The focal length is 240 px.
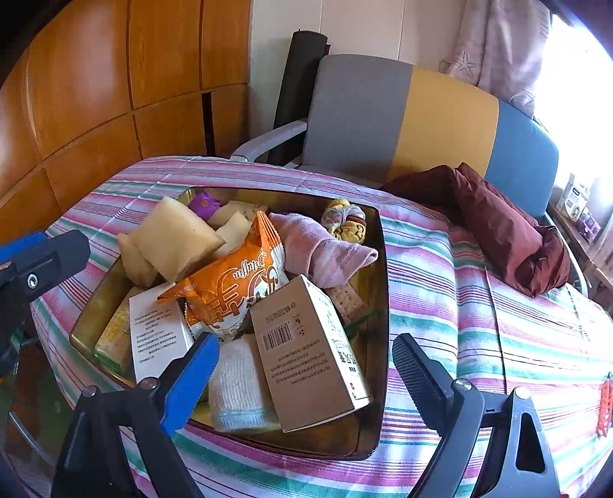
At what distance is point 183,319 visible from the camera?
166mm

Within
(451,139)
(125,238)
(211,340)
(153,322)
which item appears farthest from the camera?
(451,139)

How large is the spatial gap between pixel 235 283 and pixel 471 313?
11.04 inches

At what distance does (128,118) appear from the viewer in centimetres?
53.4

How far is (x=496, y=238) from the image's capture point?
28.6 centimetres

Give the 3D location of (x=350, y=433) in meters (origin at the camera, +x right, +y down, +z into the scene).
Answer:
(0.037, 0.134, 0.155)

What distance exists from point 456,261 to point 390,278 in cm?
15.3

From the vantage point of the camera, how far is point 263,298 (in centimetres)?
17.4

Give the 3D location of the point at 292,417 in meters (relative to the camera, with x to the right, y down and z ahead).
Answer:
(-0.008, 0.090, 0.122)

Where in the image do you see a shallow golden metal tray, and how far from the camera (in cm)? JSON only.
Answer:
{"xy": [377, 307], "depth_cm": 20.4}

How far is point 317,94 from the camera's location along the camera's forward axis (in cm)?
77.6

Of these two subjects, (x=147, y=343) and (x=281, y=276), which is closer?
(x=147, y=343)

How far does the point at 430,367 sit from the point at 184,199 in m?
0.345

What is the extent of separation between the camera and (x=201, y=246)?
182mm

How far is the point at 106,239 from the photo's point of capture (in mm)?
302

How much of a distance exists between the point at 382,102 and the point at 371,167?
0.279 m

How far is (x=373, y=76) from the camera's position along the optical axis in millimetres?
659

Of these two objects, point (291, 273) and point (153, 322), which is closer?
point (153, 322)
